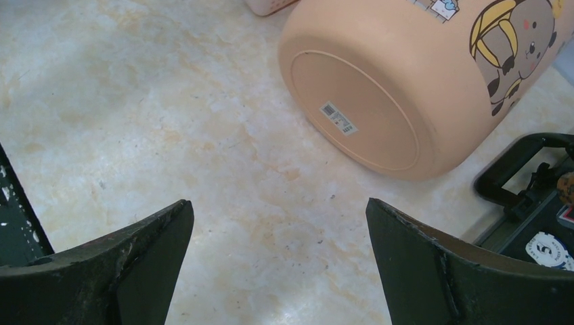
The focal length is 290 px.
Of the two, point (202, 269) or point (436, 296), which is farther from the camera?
point (202, 269)

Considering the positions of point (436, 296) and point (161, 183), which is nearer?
point (436, 296)

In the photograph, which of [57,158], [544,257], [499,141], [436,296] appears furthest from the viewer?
[499,141]

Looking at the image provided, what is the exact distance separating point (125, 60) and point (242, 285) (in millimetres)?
334

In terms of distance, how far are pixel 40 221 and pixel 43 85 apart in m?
0.178

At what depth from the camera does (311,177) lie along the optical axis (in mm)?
369

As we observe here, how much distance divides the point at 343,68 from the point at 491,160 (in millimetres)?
294

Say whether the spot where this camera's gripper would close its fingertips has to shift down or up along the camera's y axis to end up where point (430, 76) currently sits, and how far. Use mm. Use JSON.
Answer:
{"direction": "up", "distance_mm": 78}

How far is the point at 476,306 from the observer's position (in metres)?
0.065

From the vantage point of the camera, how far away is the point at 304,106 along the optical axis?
13.44 inches

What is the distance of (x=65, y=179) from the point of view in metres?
0.350

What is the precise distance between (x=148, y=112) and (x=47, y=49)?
0.171m

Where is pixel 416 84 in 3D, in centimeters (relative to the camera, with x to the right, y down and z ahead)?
(8.5, -5.3, 19.2)

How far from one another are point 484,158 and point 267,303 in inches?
13.32

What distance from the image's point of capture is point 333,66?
23.2 centimetres

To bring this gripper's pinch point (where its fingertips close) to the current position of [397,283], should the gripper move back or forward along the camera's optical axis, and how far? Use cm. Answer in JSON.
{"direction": "back", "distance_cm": 4.0}

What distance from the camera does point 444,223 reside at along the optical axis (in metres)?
0.365

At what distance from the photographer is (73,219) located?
0.338m

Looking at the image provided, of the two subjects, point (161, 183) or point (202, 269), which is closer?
point (202, 269)

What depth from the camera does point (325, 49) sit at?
222 millimetres

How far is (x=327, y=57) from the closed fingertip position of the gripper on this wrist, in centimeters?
13.7

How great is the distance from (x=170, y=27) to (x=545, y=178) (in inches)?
20.53

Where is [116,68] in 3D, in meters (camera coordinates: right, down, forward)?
(-0.231, -0.130, 0.393)

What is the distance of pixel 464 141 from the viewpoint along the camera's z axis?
218 mm

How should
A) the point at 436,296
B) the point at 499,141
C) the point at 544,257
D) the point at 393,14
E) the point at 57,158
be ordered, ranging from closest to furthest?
1. the point at 436,296
2. the point at 393,14
3. the point at 544,257
4. the point at 57,158
5. the point at 499,141

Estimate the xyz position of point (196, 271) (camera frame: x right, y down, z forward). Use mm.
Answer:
(-103, 122, 332)

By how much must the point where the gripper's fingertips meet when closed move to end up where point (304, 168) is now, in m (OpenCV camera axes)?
(0.025, -0.015, 0.223)
